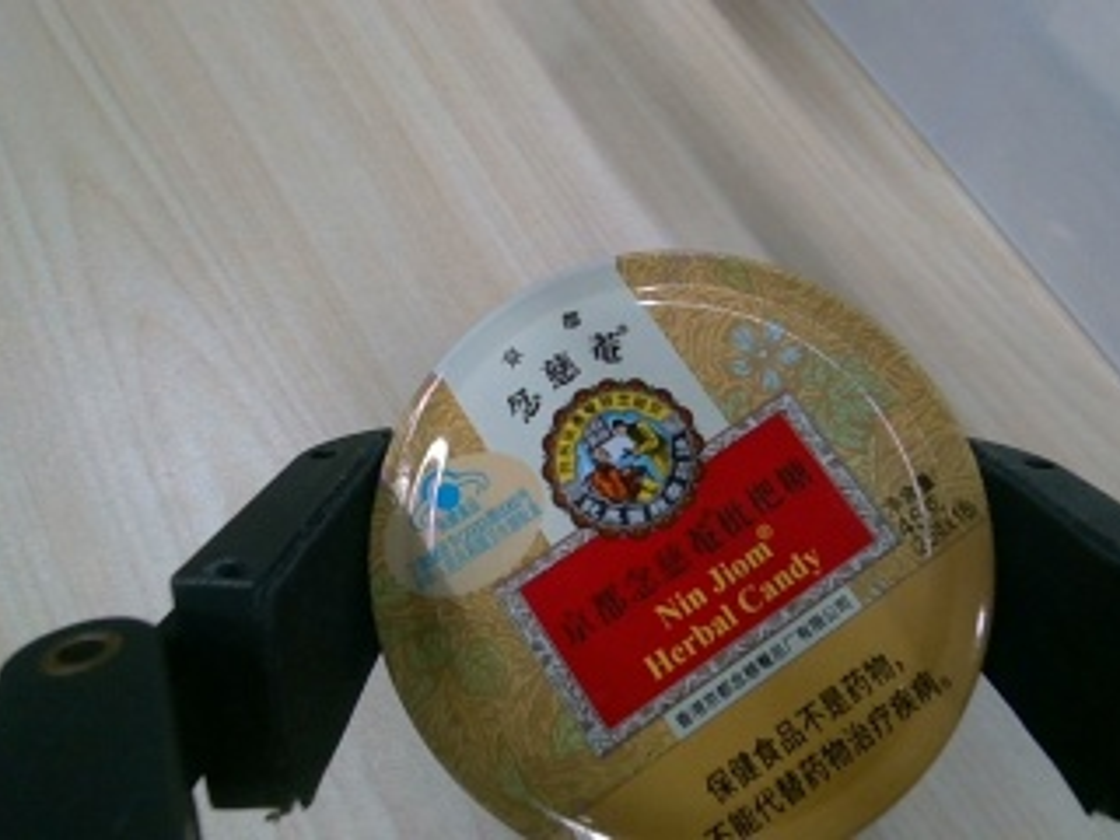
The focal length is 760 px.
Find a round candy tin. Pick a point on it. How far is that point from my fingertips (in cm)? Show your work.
Where the fingertips would meet: pixel (650, 463), depth ≈ 11.2 cm
Round candy tin: pixel (680, 561), depth ≈ 7.1 cm
Forward = object depth - fingertip depth = 7.1 - 11.2 = -4.1 cm
Right of the fingertips ≈ 0.0 cm
Down from the fingertips ≈ 0.7 cm
Distance = √(forward² + right² + down²) = √((-4.1)² + 0.0² + 0.7²) = 4.2 cm
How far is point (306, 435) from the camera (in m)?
0.152
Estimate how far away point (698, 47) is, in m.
0.175
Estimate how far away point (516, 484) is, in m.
0.073
